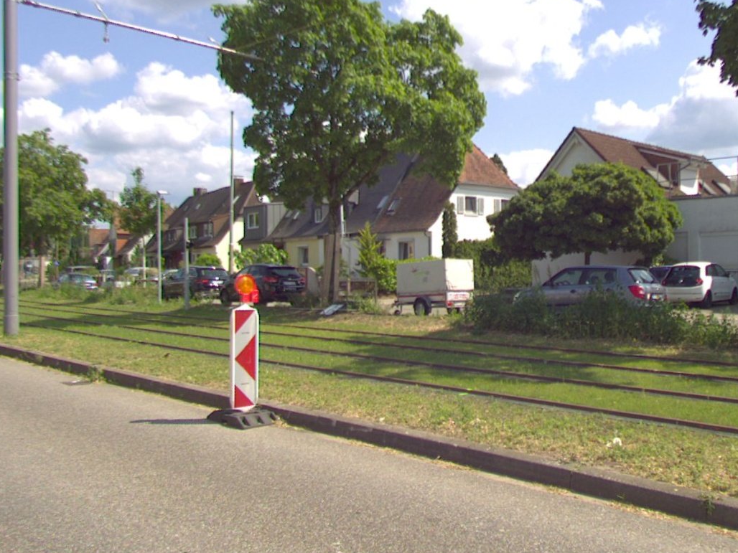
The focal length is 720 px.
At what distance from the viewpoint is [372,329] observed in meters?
16.9

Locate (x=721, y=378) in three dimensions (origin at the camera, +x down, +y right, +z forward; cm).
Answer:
(125, 443, 854)

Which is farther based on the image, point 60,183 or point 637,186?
point 60,183

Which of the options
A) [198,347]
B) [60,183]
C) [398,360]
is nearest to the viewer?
[398,360]

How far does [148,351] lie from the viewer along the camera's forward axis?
12.6 meters

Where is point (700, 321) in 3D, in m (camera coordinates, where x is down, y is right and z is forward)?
(0.82, 6.09, 12.52)

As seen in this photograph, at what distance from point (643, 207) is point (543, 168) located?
334 inches

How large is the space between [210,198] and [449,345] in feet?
211

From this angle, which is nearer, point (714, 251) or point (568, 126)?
point (714, 251)

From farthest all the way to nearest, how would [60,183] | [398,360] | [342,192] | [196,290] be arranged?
[60,183] > [196,290] > [342,192] > [398,360]

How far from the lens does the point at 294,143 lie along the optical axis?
24.0 metres

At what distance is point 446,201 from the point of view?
3784 cm

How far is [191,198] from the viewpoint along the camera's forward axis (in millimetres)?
81382

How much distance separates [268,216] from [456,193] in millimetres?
19195

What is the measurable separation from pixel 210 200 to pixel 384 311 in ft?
186

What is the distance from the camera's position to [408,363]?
10.8 m

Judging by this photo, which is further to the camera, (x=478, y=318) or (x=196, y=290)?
(x=196, y=290)

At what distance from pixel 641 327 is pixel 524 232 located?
13583mm

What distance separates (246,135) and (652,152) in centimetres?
1950

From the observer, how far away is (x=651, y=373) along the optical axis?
29.7ft

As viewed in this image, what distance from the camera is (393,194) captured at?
1775 inches

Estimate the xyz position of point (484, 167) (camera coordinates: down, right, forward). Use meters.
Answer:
(-6.50, 7.08, 43.06)

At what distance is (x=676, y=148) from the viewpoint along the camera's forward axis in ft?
106
